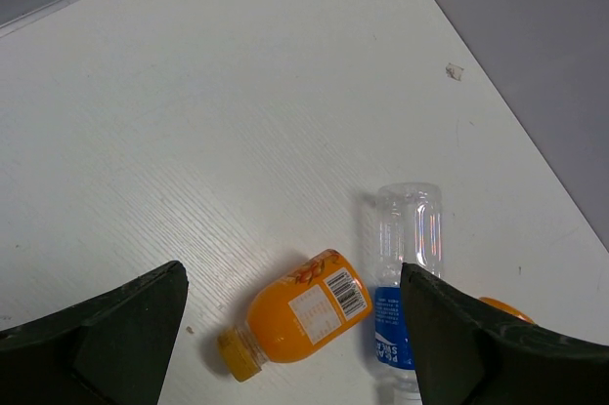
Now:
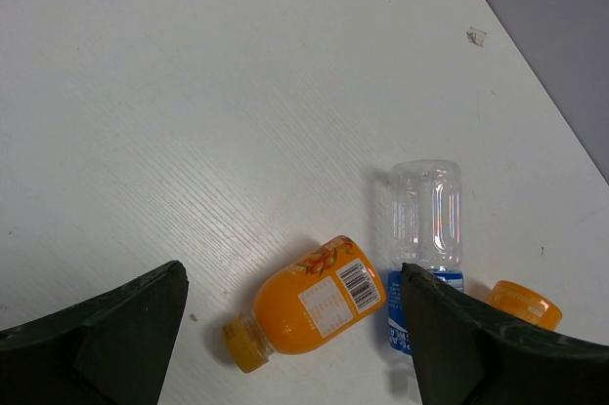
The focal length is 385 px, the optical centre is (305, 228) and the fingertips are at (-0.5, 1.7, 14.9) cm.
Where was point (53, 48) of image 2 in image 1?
[64, 75]
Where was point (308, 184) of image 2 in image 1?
[299, 204]
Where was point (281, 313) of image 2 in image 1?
[273, 322]
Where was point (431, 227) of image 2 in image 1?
[414, 245]
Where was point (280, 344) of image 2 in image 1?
[272, 353]
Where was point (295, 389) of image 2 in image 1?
[286, 400]
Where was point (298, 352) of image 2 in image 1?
[289, 361]
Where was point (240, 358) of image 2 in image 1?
[235, 366]
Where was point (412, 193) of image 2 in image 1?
[396, 214]
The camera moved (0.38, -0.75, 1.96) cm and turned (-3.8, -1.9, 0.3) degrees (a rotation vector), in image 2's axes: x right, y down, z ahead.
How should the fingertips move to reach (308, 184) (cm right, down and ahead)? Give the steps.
Same point in image 1: (299, 204)
Lens distortion: small
Corrected for the turn = (299, 204) rotated by (3.8, 1.9, -0.3) degrees = (312, 178)
Parallax in y = 178 - 184 = -6 px, too small to triangulate
Estimated depth ~ 33.7 cm
Right of the camera = (x - centre x) * depth / focal length = (308 - 305) * 33.7 / 385 = 0.3 cm
Down from the camera = (y - centre y) * depth / focal length = (184 - 228) * 33.7 / 385 = -3.9 cm
Offset = (right, down, depth) - fingertips = (0.3, -3.9, 33.7) - (-0.5, 1.7, 14.9) = (0.8, -5.6, 18.8) cm
Is that point where the fingertips would close? no
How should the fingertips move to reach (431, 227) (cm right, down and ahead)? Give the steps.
Same point in image 1: (414, 245)
Lens distortion: small
Corrected for the turn = (414, 245) rotated by (3.8, 1.9, -0.3) degrees = (428, 219)
Parallax in y = 219 - 227 = -8 px, too small to triangulate
Estimated depth ~ 33.4 cm
Right of the camera = (x - centre x) * depth / focal length = (431 - 305) * 33.4 / 385 = 10.9 cm
Down from the camera = (y - centre y) * depth / focal length = (227 - 228) * 33.4 / 385 = -0.1 cm
Offset = (right, down, depth) - fingertips = (10.9, -0.1, 33.4) - (-0.5, 1.7, 14.9) = (11.4, -1.8, 18.5) cm
Is that point where the fingertips would close? no
